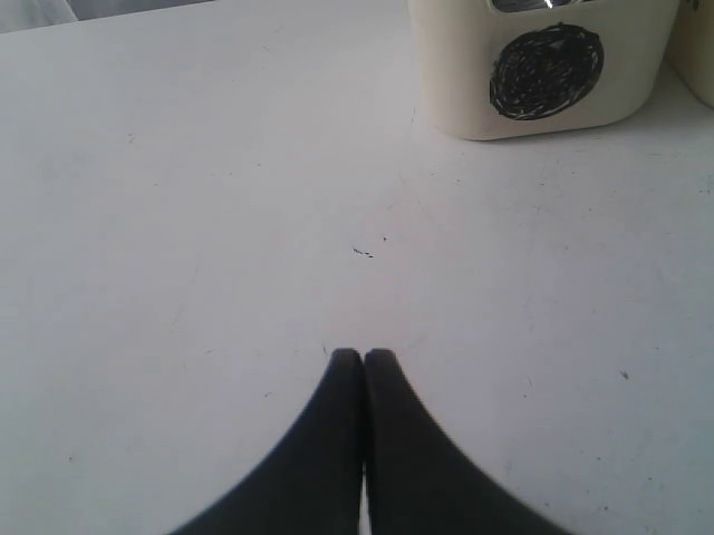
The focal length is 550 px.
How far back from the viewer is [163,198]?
39.4 centimetres

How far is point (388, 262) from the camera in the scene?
1.040 feet

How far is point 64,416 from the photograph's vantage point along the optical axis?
0.901 feet

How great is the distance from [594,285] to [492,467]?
113mm

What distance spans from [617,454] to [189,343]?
210 millimetres

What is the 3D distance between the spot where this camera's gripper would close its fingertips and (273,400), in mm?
155

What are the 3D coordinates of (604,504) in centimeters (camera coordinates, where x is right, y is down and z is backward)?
(9.3, 9.9, -21.0)

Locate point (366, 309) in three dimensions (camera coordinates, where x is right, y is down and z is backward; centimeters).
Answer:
(0.5, 3.6, -29.4)

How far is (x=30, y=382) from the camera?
0.960 ft

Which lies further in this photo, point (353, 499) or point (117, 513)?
point (117, 513)

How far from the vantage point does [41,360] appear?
11.89 inches

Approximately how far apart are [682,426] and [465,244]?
0.450 feet

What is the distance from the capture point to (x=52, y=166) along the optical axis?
0.448 metres

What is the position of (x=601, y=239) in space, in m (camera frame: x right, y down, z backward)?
(0.136, -0.002, -0.306)

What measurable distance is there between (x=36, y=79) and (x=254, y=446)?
0.510 metres

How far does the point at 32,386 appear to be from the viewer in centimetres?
29.0

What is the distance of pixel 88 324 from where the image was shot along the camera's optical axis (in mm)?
316

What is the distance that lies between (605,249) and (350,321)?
0.144 m

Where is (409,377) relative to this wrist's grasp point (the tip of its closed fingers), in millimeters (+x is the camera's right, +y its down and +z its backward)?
(24, 32, -141)

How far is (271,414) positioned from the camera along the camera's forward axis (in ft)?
0.846

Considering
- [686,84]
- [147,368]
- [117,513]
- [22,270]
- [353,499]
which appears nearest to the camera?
[353,499]

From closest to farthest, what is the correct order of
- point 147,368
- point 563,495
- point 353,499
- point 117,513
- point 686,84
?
point 353,499 → point 563,495 → point 117,513 → point 147,368 → point 686,84

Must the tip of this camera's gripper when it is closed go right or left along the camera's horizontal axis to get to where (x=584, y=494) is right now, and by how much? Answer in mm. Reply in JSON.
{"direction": "right", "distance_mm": 86}

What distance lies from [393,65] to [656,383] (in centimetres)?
34.2

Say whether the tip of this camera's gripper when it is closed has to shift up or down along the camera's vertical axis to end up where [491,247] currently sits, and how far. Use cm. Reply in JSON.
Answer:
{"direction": "up", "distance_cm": 2.9}

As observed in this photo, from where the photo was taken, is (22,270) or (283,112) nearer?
(22,270)

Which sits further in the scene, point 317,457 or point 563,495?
point 563,495
